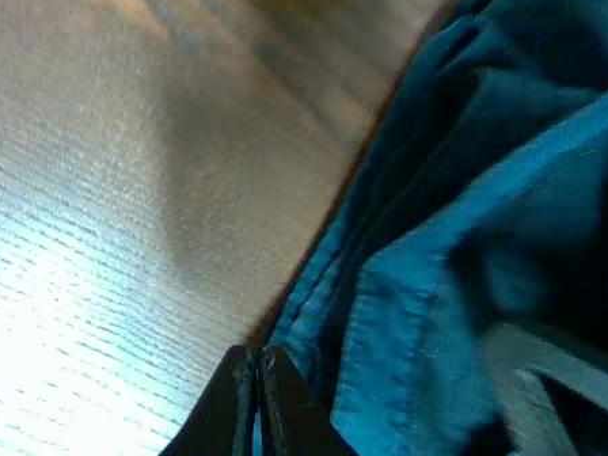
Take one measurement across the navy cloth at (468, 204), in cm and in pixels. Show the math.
True span ≈ 11.2 cm
Edge pixels: (383, 129), (588, 311)
Apparent span = √((588 − 383)² + (311 − 129)²) = 274 px
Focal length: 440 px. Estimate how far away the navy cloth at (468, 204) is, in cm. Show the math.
Distance = focal length × true span ÷ apparent span = 440 × 11.2 ÷ 274 = 18.0 cm
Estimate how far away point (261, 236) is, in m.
0.187
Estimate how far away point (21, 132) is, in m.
0.163
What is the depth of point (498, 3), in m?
0.181
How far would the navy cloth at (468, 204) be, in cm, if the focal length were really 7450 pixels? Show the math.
Distance = focal length × true span ÷ apparent span = 7450 × 11.2 ÷ 274 = 304.5 cm
